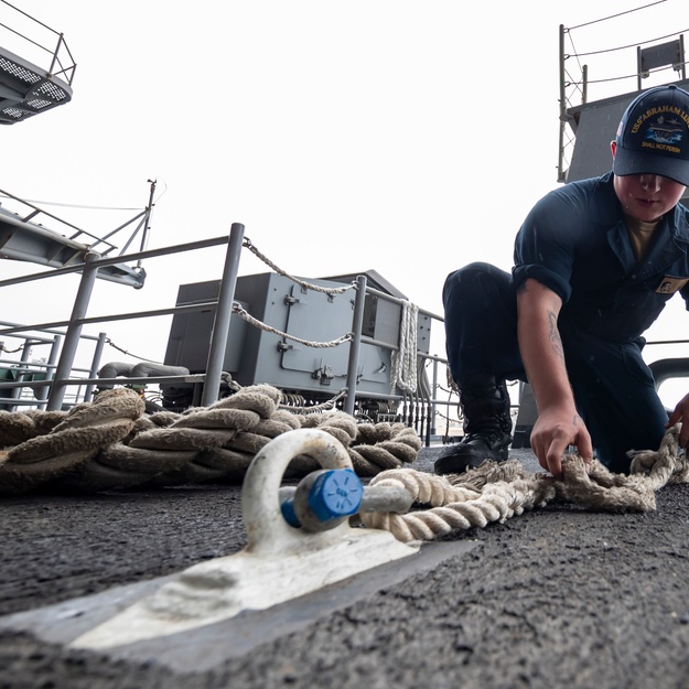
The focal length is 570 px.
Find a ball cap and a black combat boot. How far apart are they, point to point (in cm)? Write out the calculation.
Ball cap: at (661, 136), depth ≈ 114.2 cm
Black combat boot: at (480, 429), depth ≈ 148.6 cm
Offset in the image plane ≈ 71.2 cm
Depth offset = 148.6 - 114.2 = 34.4 cm
Distance = √(offset in the image plane² + depth offset²) = √(71.2² + 34.4²) = 79.1 cm
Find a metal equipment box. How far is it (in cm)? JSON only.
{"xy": [298, 323], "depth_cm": 363.5}
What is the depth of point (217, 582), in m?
0.541
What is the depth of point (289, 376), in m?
3.492
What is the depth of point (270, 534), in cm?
59.1
